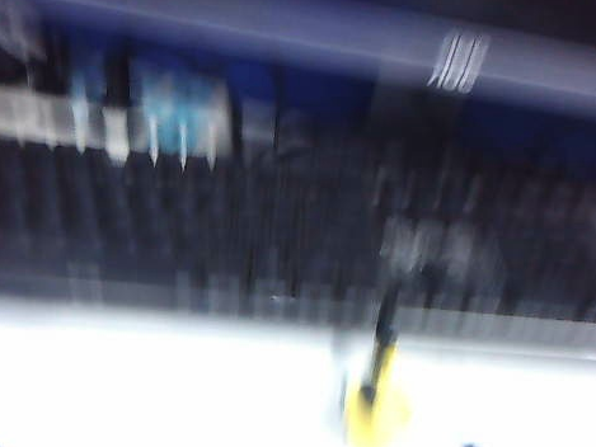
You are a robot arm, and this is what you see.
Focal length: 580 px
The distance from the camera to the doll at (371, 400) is 261 mm.
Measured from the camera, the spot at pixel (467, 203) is 368 mm away.
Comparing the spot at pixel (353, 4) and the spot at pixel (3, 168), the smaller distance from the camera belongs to the spot at pixel (353, 4).
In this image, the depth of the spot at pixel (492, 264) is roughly 331 mm.
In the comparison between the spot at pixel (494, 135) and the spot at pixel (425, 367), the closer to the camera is the spot at pixel (425, 367).
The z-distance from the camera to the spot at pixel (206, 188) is 351 mm.
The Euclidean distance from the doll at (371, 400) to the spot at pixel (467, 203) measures 159 mm.
